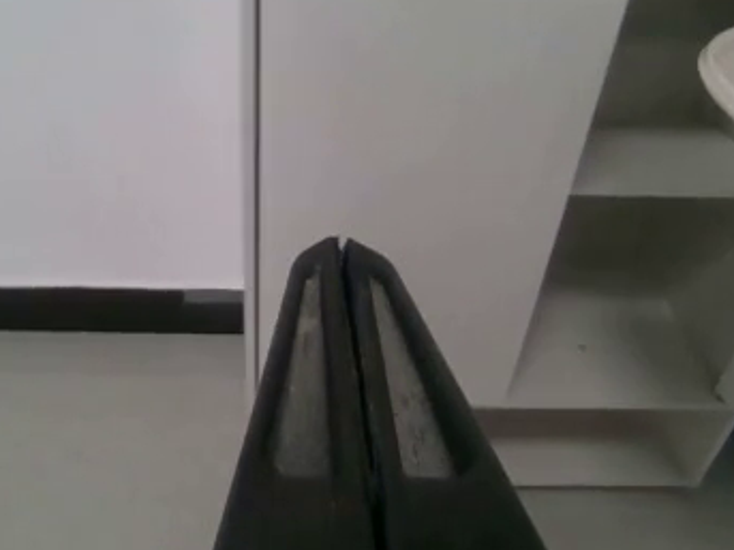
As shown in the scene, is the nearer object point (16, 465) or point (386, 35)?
point (386, 35)

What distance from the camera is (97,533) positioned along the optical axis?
1.804 ft

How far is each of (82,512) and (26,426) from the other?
11.1cm

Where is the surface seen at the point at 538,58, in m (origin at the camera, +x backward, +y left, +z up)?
(-0.399, -0.093, 0.120)

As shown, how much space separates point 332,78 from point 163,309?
1.313 feet

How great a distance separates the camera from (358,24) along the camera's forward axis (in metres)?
0.374

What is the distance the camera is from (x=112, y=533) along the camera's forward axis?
55.2 centimetres

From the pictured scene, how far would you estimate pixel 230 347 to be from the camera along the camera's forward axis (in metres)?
0.710

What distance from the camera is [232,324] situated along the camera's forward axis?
0.731 m

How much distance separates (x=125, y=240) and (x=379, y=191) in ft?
1.108

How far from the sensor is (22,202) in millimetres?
629

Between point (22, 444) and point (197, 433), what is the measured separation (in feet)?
0.532

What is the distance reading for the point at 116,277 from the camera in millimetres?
684

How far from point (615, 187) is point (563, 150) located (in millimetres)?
97

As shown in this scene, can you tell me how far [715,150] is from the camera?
1.931 ft

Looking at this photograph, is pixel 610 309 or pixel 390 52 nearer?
pixel 390 52

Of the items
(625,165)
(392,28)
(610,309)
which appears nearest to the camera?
(392,28)

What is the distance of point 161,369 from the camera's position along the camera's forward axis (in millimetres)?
681

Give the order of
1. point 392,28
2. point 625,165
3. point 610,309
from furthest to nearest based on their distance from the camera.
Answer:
point 610,309, point 625,165, point 392,28

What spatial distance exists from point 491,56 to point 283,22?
11.6 centimetres

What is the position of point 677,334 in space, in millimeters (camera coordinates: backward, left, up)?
(-662, -279, -55)

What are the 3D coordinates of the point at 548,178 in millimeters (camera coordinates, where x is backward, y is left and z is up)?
(-448, -111, 60)
